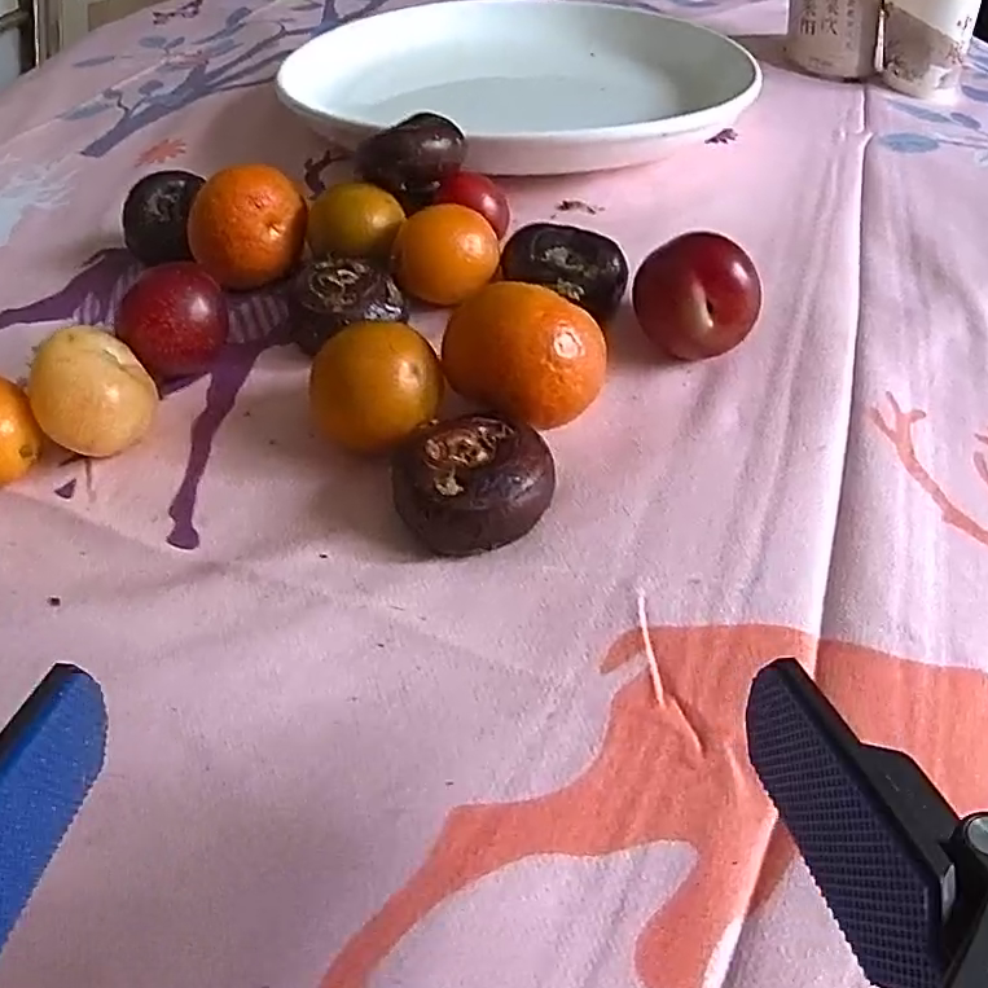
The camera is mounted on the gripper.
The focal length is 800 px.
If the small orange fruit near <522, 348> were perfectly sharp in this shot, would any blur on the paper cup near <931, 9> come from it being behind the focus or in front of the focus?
behind the focus
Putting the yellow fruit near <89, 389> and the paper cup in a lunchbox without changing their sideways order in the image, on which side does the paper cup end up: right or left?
right
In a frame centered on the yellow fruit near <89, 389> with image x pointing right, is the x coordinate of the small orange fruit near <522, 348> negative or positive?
positive
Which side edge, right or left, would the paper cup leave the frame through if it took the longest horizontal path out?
left
